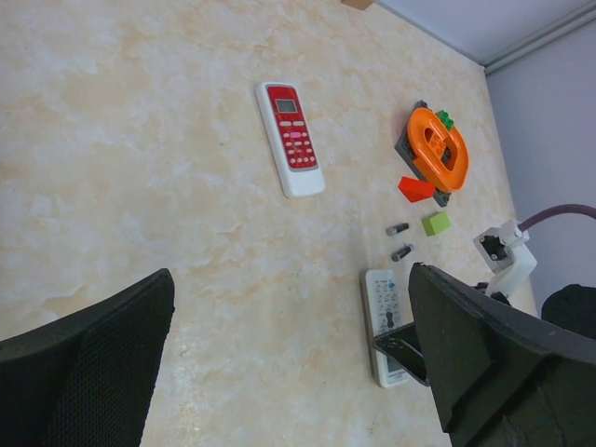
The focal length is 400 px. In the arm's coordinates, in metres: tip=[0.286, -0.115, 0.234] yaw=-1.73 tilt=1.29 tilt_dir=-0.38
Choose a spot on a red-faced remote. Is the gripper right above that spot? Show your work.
Red-faced remote: pixel (291, 138)
Going straight down, the gripper lands at: (128, 324)
Offset right in the image ≈ 0.137 m
Offset up in the image ≈ 0.206 m
Image right, in the arm's axes = (cos(yaw), sin(yaw)) = (cos(-1.73), sin(-1.73)) = (-0.159, -0.987)
Image up, in the arm's axes = (-sin(yaw), cos(yaw)) = (0.987, -0.159)
Move = offset right · image right + offset up · image up = 0.137 · (-0.159, -0.987) + 0.206 · (0.987, -0.159) = (0.182, -0.168) m
Target = tip + move = (0.286, -0.115) + (0.182, -0.168) = (0.468, -0.283) m
Distance to move = √(0.182² + (-0.168)²) = 0.248 m
Lined up (within 0.02 m)? 0.248 ≥ 0.02, so no
